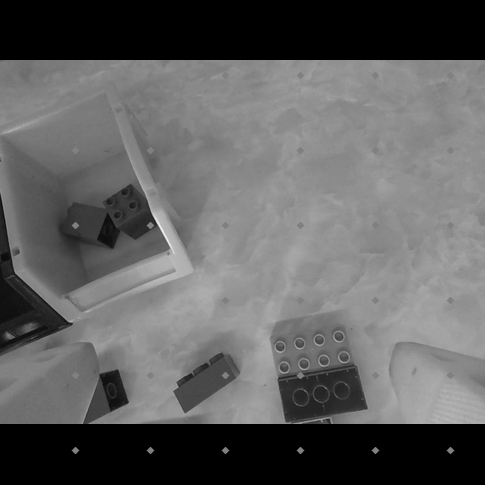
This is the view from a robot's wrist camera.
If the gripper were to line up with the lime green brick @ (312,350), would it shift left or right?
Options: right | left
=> right
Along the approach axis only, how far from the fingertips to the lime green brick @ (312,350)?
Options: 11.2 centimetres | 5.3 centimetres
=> 11.2 centimetres
